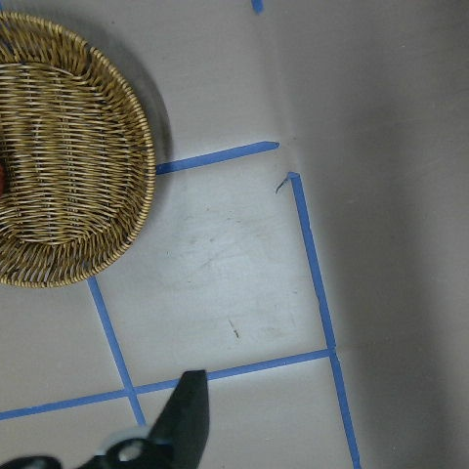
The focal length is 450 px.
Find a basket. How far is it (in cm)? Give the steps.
Position in the image: (67, 127)
Endpoints: (69, 31), (69, 283)
Size in the image = 283 − 31 = 252 px
Physical size ≈ 22.9 cm
Distance from the camera = focal length × physical size / size in the image = 450 × 22.9 / 252 = 40.9 cm
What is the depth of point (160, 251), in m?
0.468
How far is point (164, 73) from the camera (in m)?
0.428
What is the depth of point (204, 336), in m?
0.492
